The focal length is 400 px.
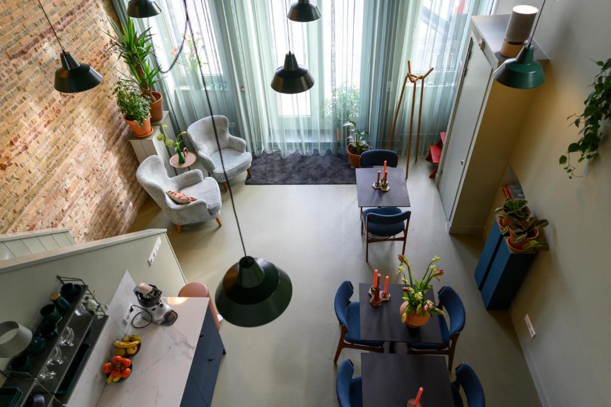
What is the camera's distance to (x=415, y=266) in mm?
4910

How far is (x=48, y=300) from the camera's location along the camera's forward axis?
9.29 ft

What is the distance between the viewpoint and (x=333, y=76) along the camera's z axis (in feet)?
19.9

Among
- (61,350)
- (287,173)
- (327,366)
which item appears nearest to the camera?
(61,350)

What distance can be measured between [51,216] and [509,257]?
15.3 ft

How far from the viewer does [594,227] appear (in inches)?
114

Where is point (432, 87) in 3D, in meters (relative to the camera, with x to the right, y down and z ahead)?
(1.94, -1.76, 6.07)

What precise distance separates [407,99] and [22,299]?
5506 mm

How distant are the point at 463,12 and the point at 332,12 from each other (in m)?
1.78

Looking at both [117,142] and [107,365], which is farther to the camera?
[117,142]

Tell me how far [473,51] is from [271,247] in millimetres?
3437

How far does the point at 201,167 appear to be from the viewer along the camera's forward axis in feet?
22.2

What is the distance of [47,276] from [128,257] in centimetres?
76

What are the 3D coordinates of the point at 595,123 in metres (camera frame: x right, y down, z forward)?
(2.01, -0.56, 2.76)

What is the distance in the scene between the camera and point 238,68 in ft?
19.9

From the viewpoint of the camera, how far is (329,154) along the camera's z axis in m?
6.96

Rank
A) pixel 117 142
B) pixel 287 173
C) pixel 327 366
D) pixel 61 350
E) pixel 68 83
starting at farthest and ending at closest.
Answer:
pixel 287 173 → pixel 117 142 → pixel 327 366 → pixel 68 83 → pixel 61 350

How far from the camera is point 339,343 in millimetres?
3832

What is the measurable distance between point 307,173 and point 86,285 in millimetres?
4132

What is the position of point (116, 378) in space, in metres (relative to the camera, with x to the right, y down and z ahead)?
(-1.48, 1.37, 3.11)

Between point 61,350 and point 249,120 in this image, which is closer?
point 61,350

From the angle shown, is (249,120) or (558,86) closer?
(558,86)

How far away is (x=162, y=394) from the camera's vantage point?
3.02 m
